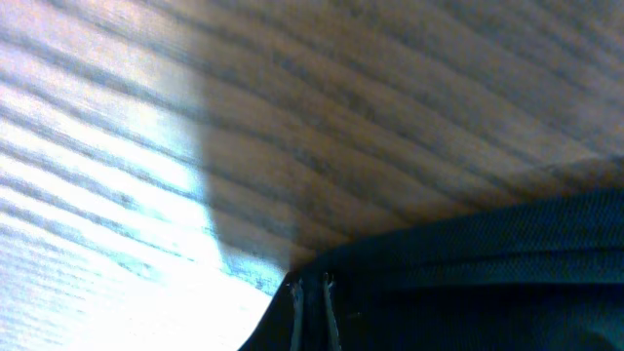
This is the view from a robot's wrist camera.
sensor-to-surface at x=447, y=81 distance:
8 centimeters.
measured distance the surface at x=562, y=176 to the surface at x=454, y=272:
4 centimeters.
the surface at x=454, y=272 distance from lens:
9 centimeters.
